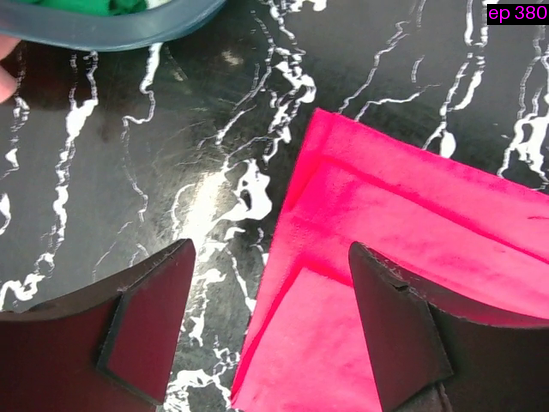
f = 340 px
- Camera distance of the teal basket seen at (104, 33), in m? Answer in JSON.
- {"result_m": 0.140}
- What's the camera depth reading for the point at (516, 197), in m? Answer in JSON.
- {"result_m": 0.219}
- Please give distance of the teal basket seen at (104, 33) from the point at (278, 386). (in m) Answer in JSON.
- {"result_m": 0.229}
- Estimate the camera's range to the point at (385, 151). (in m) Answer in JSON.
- {"result_m": 0.216}
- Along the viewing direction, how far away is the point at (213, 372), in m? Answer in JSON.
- {"result_m": 0.239}
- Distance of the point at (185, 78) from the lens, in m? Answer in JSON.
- {"result_m": 0.215}
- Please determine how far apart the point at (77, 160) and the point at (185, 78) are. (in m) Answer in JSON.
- {"result_m": 0.091}
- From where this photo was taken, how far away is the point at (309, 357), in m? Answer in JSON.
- {"result_m": 0.229}
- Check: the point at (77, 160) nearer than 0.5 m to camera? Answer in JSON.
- {"result": true}
